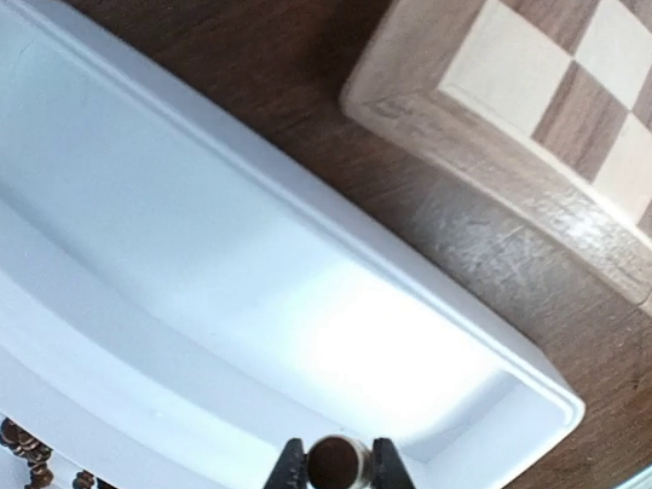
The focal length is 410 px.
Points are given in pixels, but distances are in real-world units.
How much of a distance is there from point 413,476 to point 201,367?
0.114 metres

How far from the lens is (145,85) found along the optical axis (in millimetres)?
96

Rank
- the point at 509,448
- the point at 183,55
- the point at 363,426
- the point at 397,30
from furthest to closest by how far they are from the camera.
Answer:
the point at 363,426
the point at 509,448
the point at 183,55
the point at 397,30

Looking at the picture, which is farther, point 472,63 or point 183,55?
point 183,55

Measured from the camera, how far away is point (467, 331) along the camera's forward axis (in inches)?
4.59

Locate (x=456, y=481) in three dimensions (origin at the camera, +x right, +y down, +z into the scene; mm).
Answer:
(60, 110, 161)

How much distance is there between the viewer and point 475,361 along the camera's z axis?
0.541ft

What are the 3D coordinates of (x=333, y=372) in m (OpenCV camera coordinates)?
(0.003, 0.053, 0.165)

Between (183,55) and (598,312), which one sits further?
(598,312)

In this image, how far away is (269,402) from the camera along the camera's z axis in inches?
6.32

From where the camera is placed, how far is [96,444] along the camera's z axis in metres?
0.164

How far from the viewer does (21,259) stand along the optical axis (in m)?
0.128

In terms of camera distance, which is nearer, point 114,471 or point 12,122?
point 12,122

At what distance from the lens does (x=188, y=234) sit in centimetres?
14.4

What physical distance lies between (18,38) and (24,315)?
123 mm

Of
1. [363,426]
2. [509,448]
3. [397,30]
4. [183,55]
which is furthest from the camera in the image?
[363,426]

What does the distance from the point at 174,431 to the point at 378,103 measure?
0.571 ft

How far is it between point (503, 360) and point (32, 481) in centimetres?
28.0

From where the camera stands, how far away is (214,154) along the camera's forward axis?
3.85 inches

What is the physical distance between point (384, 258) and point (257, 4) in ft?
0.307

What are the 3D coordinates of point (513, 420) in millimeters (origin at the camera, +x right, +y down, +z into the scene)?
(83, 78, 157)

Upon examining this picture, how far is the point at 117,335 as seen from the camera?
135mm

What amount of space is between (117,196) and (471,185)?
0.123m
